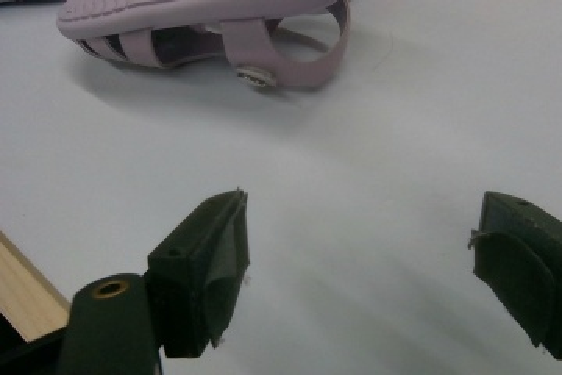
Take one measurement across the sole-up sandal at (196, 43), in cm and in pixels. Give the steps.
Physical span ≈ 14.4 cm
Opposite edges: (78, 43), (345, 43)
Apparent span = 345 - 78 = 267 px
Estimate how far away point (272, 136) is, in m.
0.173
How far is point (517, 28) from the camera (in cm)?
22.3
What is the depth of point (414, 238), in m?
0.141
